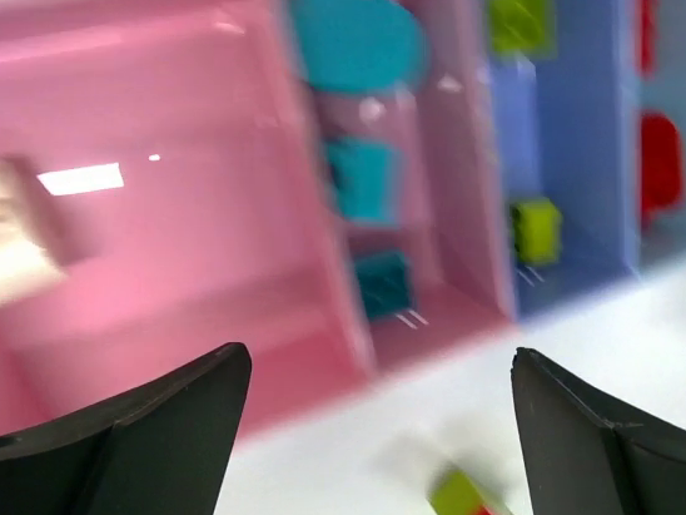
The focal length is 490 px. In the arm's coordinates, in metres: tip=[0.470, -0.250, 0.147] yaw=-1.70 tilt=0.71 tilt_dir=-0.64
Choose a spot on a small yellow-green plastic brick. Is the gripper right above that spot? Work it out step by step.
Small yellow-green plastic brick: at (521, 20)
Spot straight below the gripper: (294, 272)
Offset right in the picture ≈ 0.112 m
Offset up in the picture ≈ 0.124 m
Picture right, in the arm's axes = (cos(yaw), sin(yaw)) = (cos(-1.70), sin(-1.70)) = (-0.129, -0.992)
Picture up, in the arm's axes = (-sin(yaw), cos(yaw)) = (0.992, -0.129)
Move = offset right × picture right + offset up × picture up = 0.112 × (-0.129, -0.992) + 0.124 × (0.992, -0.129) = (0.109, -0.127) m
Target = tip + move = (0.470, -0.250) + (0.109, -0.127) = (0.579, -0.377) m
Length of the move = √(0.109² + (-0.127)²) = 0.167 m
Lined up (within 0.02 m)? 0.167 ≥ 0.02, so no
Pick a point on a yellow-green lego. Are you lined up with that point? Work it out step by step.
Yellow-green lego: at (535, 218)
Spot straight below the gripper: (294, 272)
Offset right in the picture ≈ 0.127 m
Offset up in the picture ≈ 0.028 m
Picture right, in the arm's axes = (cos(yaw), sin(yaw)) = (cos(-1.70), sin(-1.70)) = (-0.129, -0.992)
Picture up, in the arm's axes = (-sin(yaw), cos(yaw)) = (0.992, -0.129)
Move = offset right × picture right + offset up × picture up = 0.127 × (-0.129, -0.992) + 0.028 × (0.992, -0.129) = (0.011, -0.130) m
Target = tip + move = (0.470, -0.250) + (0.011, -0.130) = (0.481, -0.380) m
Length of the move = √(0.011² + (-0.130)²) = 0.130 m
Lined up (within 0.02 m)? 0.130 ≥ 0.02, so no
